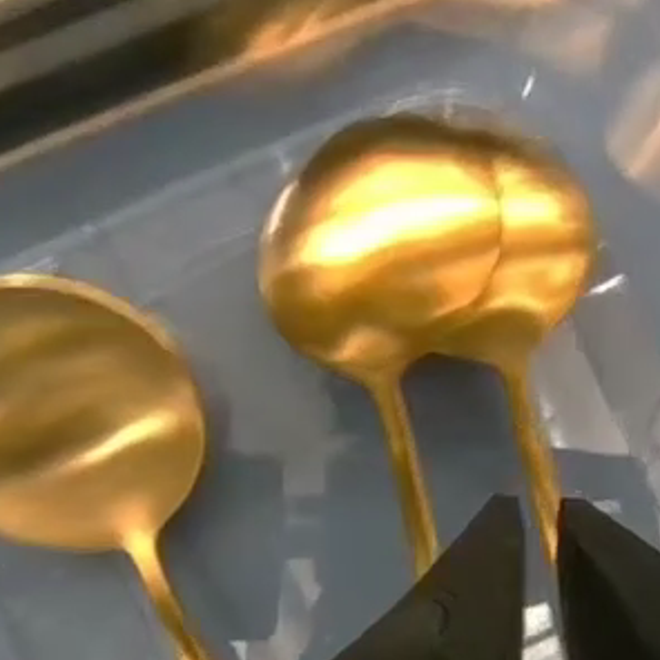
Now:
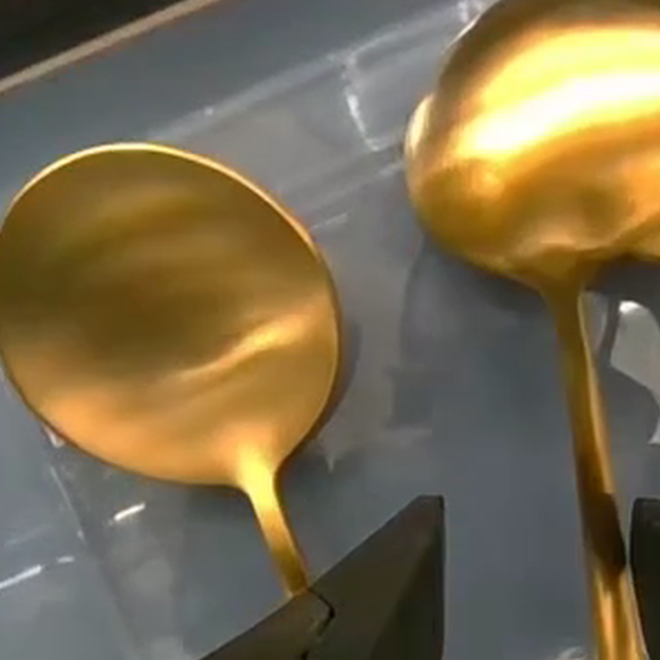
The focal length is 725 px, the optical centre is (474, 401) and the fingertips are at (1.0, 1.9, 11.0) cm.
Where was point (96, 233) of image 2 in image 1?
out of view
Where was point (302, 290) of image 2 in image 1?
[170, 391]
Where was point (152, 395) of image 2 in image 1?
[46, 482]
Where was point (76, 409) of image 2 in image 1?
out of view
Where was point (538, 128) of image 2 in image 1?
[361, 245]
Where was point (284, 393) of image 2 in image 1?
[159, 473]
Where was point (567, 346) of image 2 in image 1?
[390, 423]
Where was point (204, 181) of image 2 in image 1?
[82, 312]
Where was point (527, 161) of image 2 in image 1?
[353, 272]
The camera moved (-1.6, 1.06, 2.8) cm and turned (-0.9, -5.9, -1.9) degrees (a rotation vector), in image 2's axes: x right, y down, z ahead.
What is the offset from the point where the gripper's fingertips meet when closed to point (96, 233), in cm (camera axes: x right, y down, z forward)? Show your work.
Match in image 1: out of view, so can't triangulate
Estimated depth ≈ 9.7 cm
Right of the camera = (x − centre x) × depth / focal length = (96 − 474) × 9.7 / 725 = -5.1 cm
Down from the camera = (y − centre y) × depth / focal length = (233 − 401) × 9.7 / 725 = -2.2 cm
From the fingertips = (right, down, depth) − fingertips = (-5.1, -2.2, 9.7) − (1.0, 1.9, 11.0) = (-6.1, -4.1, -1.3) cm
Would the fingertips close on that exact spot? no
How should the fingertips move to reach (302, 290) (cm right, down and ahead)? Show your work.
Match in image 1: (170, 391)
Lens distortion: small
Corrected for the turn = (170, 391) rotated by (0.9, 5.9, 1.9) degrees = (255, 372)
Disparity in y = 372 − 290 = 82 px
Pixels from centre = 372 − 401 = -29 px
Depth = (focal length × move down − pixels from centre × move ahead) / disparity = (725 × 1.06 − (-29) × 2.8) / 82 = (768.5 − (-81.2)) / 82 = 849.7 / 82 = 10.4 cm
Right of the camera = (x − centre x) × depth / focal length = (302 − 474) × 10.4 / 725 = -2.5 cm
Down from the camera = (y − centre y) × depth / focal length = (290 − 401) × 10.4 / 725 = -1.6 cm
From the fingertips = (right, down, depth) − fingertips = (-2.5, -1.6, 10.4) − (1.0, 1.9, 11.0) = (-3.5, -3.5, -0.6) cm
Would the fingertips close on that exact spot? no
